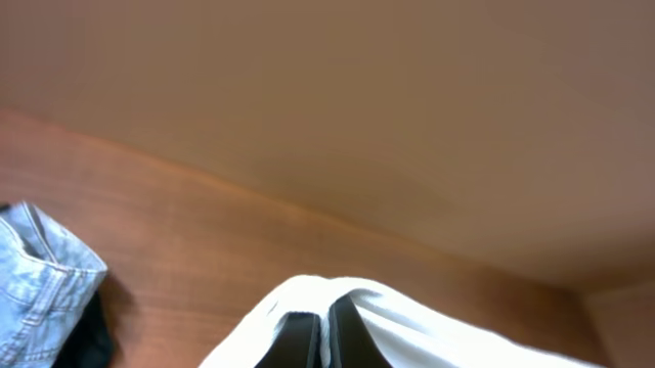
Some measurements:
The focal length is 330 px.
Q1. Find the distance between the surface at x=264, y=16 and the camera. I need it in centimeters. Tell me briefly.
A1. The surface at x=264, y=16 has a depth from the camera of 38.2 centimeters.

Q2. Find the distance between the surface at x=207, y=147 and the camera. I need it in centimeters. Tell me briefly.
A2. The surface at x=207, y=147 has a depth from the camera of 55.1 centimeters.

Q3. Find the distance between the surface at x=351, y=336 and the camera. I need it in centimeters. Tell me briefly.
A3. The surface at x=351, y=336 has a depth from the camera of 6.5 centimeters.

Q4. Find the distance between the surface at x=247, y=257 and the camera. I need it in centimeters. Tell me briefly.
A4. The surface at x=247, y=257 has a depth from the camera of 56.2 centimeters.

